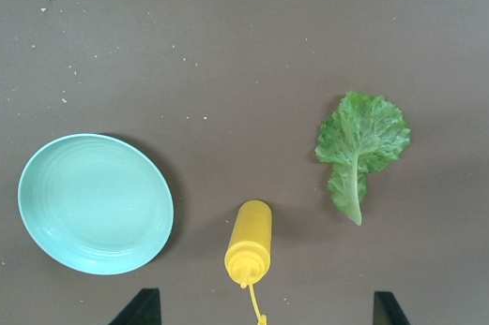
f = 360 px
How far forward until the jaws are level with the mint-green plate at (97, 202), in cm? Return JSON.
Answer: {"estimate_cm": 33.0}
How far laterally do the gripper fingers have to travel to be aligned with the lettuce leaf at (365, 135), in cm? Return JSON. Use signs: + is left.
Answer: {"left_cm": -10.6}
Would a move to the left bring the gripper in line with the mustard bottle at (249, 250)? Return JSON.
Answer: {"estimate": true}
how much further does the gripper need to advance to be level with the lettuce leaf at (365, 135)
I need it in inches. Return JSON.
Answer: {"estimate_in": 12.4}
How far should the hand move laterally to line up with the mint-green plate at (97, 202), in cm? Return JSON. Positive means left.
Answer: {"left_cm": 25.5}
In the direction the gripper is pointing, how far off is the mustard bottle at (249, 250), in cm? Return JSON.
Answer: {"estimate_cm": 19.7}
